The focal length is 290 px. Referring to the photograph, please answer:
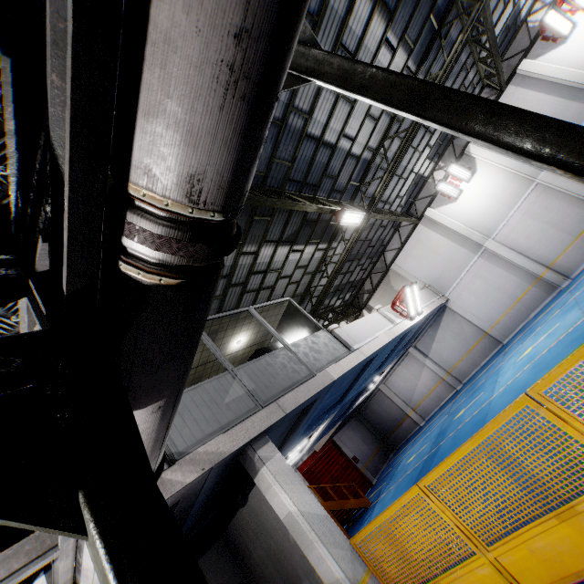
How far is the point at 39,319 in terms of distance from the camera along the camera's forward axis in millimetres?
1419

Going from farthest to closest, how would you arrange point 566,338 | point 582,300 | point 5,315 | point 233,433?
point 582,300
point 566,338
point 233,433
point 5,315

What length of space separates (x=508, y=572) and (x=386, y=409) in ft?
66.6

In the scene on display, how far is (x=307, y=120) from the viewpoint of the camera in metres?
8.88

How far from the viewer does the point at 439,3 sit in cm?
977

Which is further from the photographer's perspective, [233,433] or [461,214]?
[461,214]

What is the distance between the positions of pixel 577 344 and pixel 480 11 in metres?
10.9

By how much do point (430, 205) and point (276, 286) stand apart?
38.1 ft

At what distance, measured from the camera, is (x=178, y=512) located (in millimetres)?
5180

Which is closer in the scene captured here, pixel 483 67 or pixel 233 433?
pixel 233 433

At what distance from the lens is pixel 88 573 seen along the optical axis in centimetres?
264

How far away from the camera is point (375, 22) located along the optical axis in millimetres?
8453

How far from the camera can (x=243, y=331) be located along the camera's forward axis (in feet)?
31.9

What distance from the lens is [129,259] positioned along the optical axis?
3.55ft

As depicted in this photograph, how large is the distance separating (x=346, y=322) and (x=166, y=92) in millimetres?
23271

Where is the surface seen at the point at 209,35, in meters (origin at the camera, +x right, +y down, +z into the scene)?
(-0.21, -0.66, 0.75)

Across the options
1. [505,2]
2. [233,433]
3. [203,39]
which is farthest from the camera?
[505,2]

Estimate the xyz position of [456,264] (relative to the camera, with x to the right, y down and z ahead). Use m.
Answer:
(10.04, -1.70, 17.80)

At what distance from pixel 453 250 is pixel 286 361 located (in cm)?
1480

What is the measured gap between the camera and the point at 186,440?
5.16 meters

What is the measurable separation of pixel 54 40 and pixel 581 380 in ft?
29.4

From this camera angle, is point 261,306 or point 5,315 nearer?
point 5,315

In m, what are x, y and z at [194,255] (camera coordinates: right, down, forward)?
(-0.36, -0.14, 1.09)
